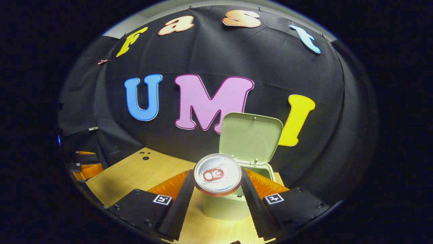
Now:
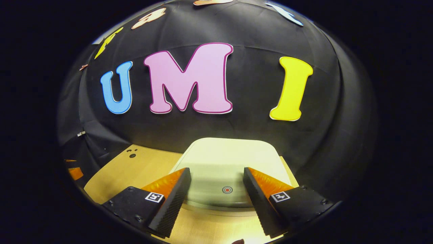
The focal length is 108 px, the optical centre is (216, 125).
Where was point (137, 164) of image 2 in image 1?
[149, 167]
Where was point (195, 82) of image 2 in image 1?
[219, 110]
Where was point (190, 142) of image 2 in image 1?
[204, 155]
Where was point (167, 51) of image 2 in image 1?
[198, 76]
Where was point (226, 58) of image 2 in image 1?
[246, 93]
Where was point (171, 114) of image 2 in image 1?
[193, 130]
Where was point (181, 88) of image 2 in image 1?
[206, 112]
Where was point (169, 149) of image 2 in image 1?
[183, 157]
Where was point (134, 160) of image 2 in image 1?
[147, 163]
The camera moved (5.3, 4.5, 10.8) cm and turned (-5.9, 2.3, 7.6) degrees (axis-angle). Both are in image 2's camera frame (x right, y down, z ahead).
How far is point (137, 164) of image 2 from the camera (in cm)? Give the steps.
Same point in image 1: (149, 167)
Lens distortion: too large to triangulate
Depth by eye ~ 47.8 cm
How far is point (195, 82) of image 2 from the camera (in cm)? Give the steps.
Same point in image 1: (219, 110)
Lens distortion: too large to triangulate
Depth by eye ~ 33.7 cm
